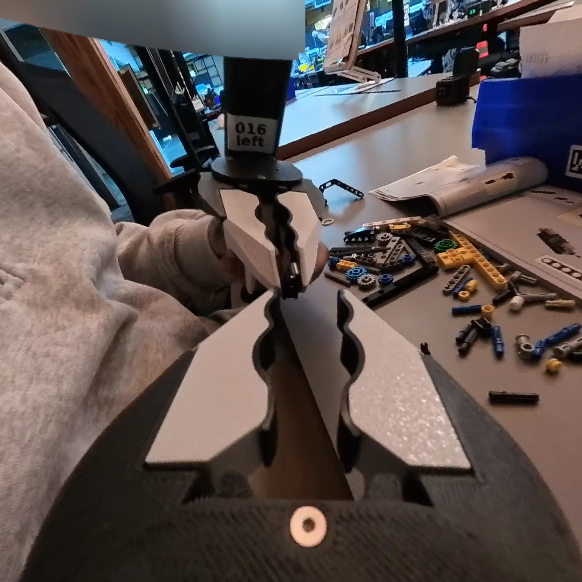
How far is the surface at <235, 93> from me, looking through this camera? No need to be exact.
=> ~0.23 m
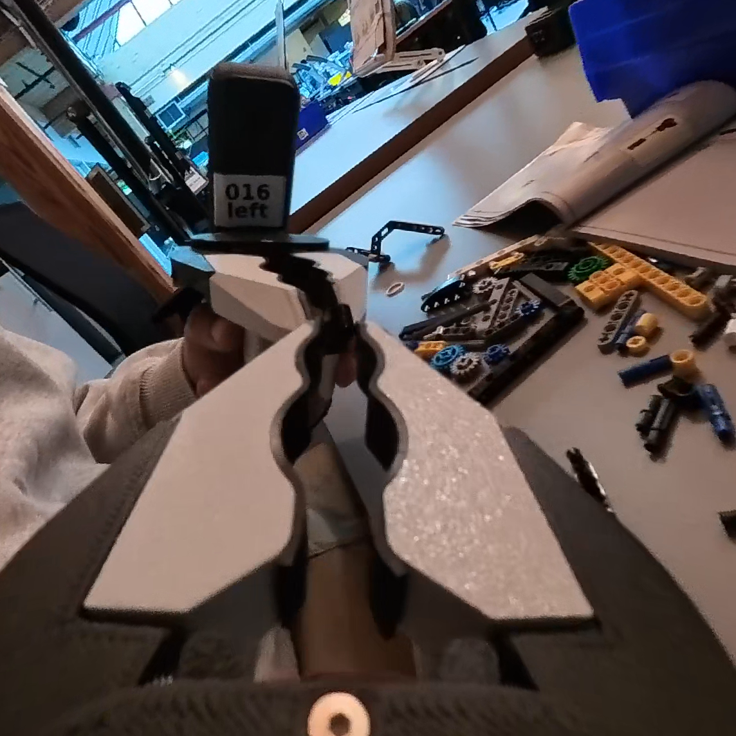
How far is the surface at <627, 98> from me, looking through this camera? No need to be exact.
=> ~0.40 m
